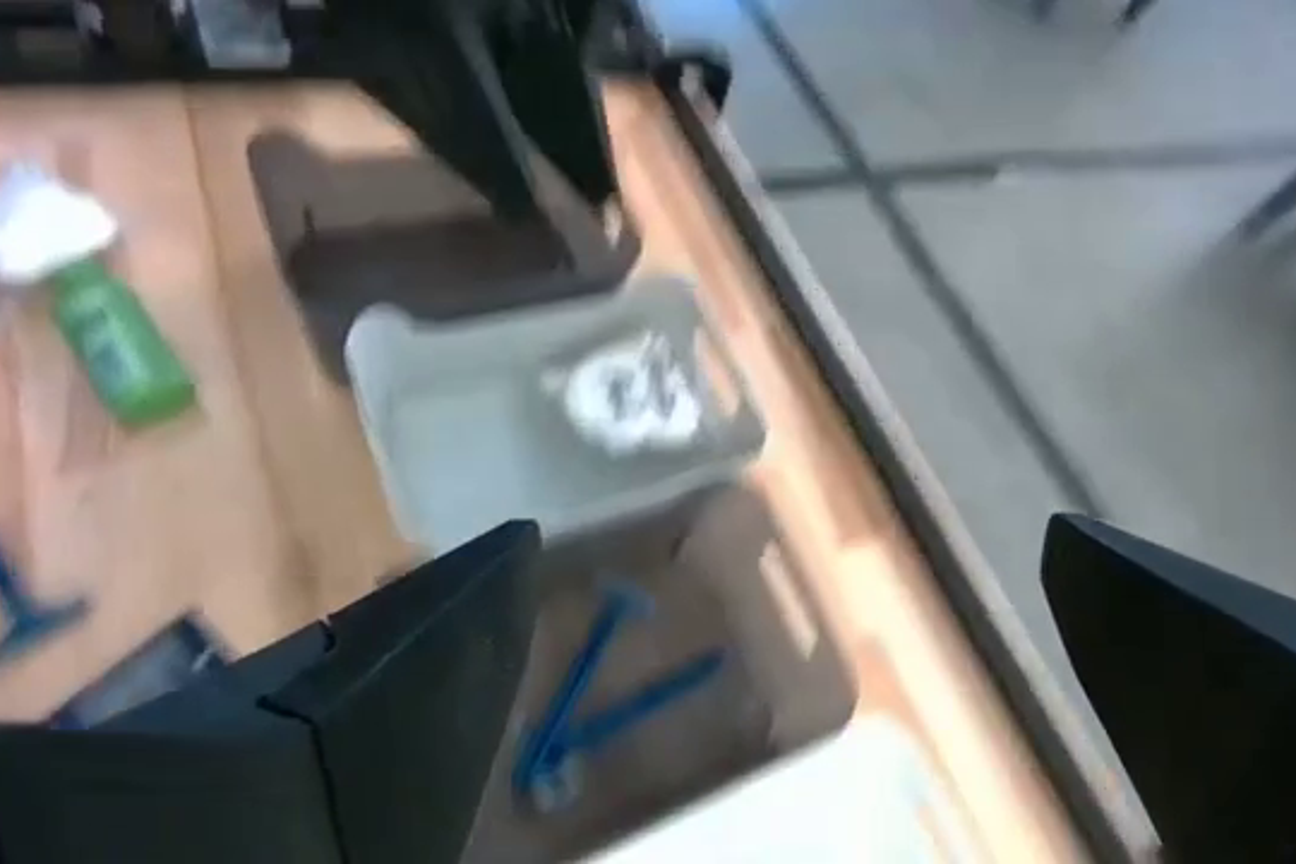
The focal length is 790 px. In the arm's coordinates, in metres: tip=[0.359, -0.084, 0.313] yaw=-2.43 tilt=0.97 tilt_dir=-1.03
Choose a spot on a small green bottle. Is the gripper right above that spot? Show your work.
Small green bottle: pixel (135, 373)
Going straight down, the gripper lands at: (588, 834)
Error right in the image ≈ -0.255 m
Error up in the image ≈ 0.195 m
Image right, in the arm's axes = (cos(yaw), sin(yaw)) = (cos(-2.43), sin(-2.43)) = (-0.757, -0.653)
Image up, in the arm's axes = (-sin(yaw), cos(yaw)) = (0.653, -0.757)
Move = error right · image right + error up · image up = -0.255 · (-0.757, -0.653) + 0.195 · (0.653, -0.757) = (0.320, 0.019) m
Goal = tip + move = (0.359, -0.084) + (0.320, 0.019) = (0.679, -0.065) m
Distance to move = √(0.320² + 0.019²) = 0.321 m
Lined up (within 0.02 m)? 0.321 ≥ 0.02, so no
